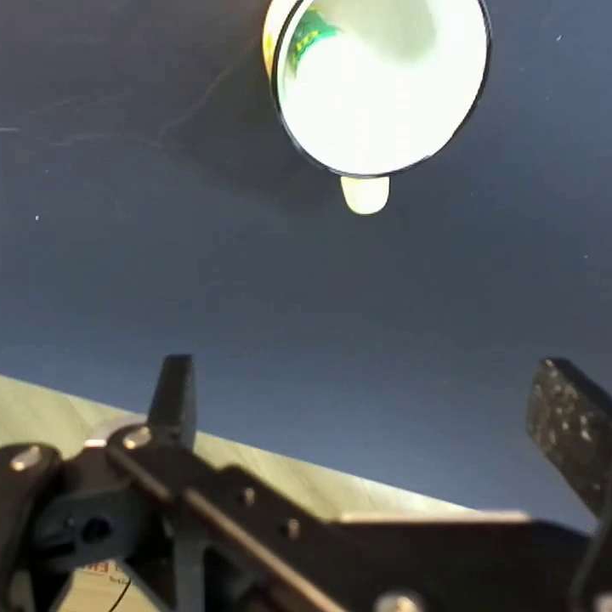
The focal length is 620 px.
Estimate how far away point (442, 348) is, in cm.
46.8
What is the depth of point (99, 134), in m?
0.359
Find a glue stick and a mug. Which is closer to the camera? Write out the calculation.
Glue stick: at (312, 36), depth ≈ 26.3 cm
Mug: at (366, 193), depth ≈ 31.2 cm
Compare the depths: 26.3 < 31.2
Closer to the camera: glue stick
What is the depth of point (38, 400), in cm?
139.7
